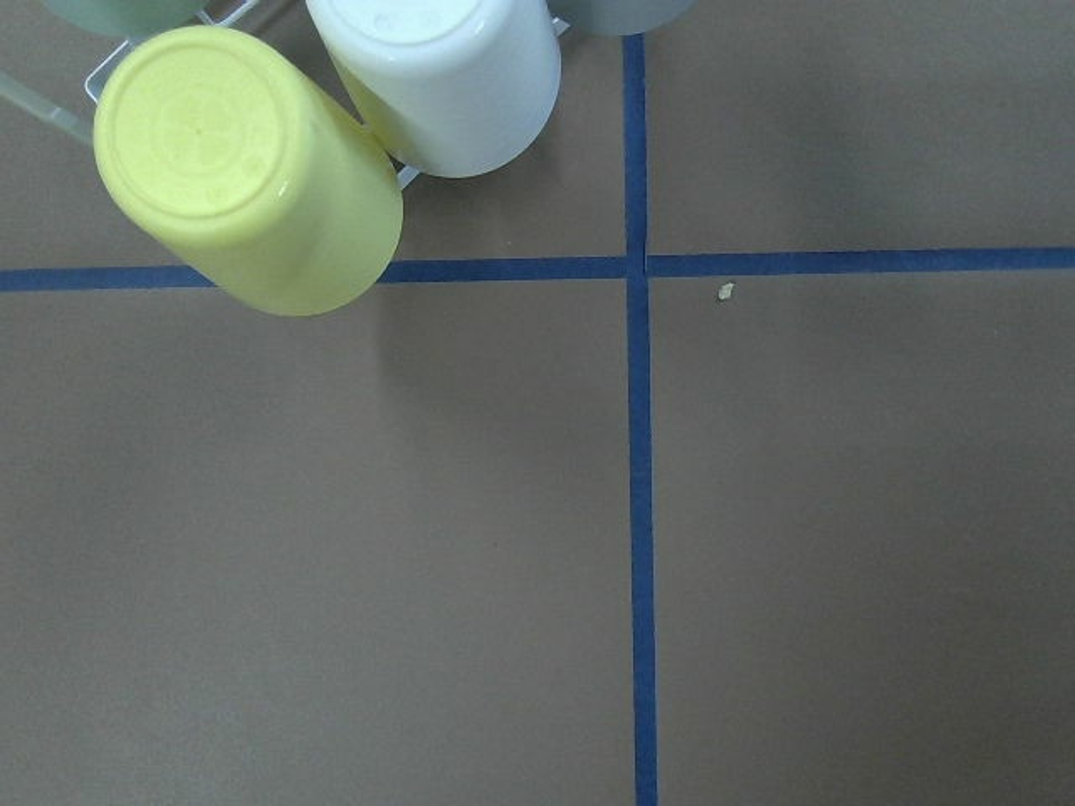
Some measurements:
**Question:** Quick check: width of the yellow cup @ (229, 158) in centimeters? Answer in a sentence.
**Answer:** I'd put it at 5.8 cm.

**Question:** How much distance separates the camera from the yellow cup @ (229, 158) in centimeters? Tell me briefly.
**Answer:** 19.5 cm.

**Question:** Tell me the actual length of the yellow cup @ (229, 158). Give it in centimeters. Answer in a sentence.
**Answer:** I'd guess 9.7 cm.

